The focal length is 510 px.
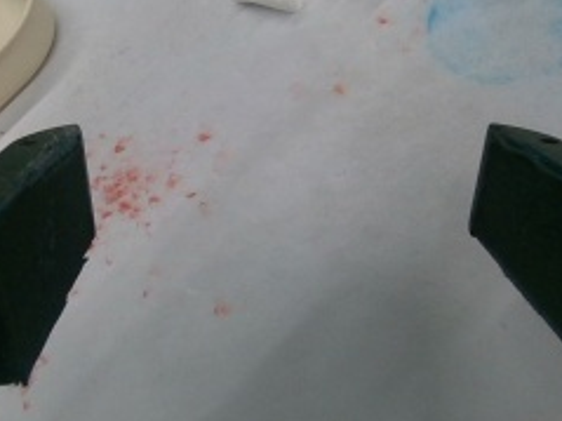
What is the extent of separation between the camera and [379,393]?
0.118 meters

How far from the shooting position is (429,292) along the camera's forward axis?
0.124 metres

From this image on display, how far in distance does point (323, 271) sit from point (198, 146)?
6.1 centimetres

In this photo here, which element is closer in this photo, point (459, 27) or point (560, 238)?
point (560, 238)

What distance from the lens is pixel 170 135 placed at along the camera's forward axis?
6.71 inches

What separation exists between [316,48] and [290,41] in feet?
0.035

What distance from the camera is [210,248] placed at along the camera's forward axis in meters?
0.147

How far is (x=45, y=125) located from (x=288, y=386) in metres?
0.137

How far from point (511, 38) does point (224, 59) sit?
92 millimetres

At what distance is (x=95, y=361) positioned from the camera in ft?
0.465

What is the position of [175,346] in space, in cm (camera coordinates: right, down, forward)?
(-2.8, 3.6, 13.7)

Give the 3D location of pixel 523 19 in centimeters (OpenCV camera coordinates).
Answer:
(7.0, -5.6, 14.9)

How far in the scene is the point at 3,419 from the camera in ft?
0.465

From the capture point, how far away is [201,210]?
0.503ft

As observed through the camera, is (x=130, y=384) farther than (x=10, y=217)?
Yes

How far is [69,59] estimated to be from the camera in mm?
206

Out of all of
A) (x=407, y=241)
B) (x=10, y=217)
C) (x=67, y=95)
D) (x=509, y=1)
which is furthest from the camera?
(x=67, y=95)

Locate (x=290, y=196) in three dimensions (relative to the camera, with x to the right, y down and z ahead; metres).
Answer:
(0.002, -0.004, 0.147)

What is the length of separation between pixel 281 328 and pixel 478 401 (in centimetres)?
4.7

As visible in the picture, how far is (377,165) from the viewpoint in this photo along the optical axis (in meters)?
0.143

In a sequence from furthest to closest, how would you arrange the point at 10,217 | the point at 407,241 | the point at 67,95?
the point at 67,95 > the point at 407,241 > the point at 10,217

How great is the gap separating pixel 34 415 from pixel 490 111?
0.150 m

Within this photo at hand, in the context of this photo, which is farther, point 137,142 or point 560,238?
point 137,142
